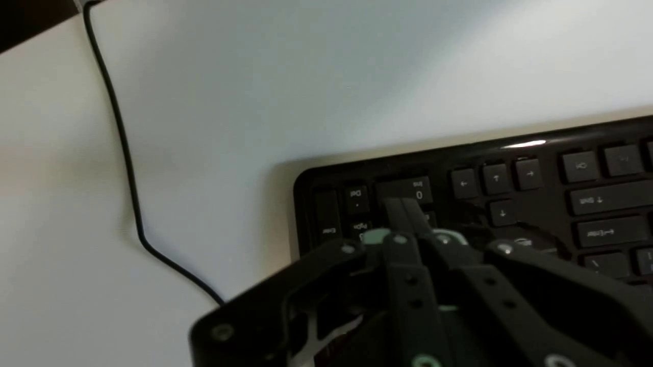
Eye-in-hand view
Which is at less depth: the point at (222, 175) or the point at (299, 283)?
The point at (299, 283).
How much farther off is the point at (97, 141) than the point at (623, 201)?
4.5 cm.
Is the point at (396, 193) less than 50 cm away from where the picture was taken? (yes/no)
Yes.
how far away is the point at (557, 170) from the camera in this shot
22.1 cm.
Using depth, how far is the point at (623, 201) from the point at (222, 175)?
24.4 cm.
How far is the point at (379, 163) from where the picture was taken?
23.1 cm.
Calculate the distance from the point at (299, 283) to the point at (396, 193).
13.4 cm.
